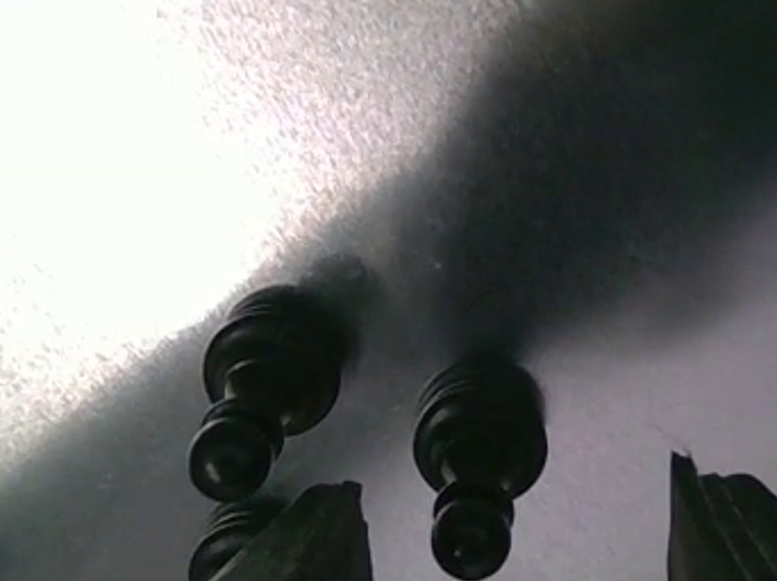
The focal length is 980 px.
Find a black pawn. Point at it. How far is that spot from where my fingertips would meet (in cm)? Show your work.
Where the fingertips would meet: at (539, 536), depth ≈ 9.5 cm
Black pawn: at (478, 425), depth ≈ 11.4 cm
Forward = object depth − fingertip depth = 11.4 − 9.5 = 1.9 cm
Right of the fingertips ≈ -0.7 cm
Down from the fingertips ≈ -0.6 cm
Distance = √(forward² + right² + down²) = √(1.9² + (-0.7)² + (-0.6)²) = 2.1 cm
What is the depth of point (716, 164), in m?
0.11
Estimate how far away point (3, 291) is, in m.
0.12
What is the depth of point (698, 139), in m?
0.11
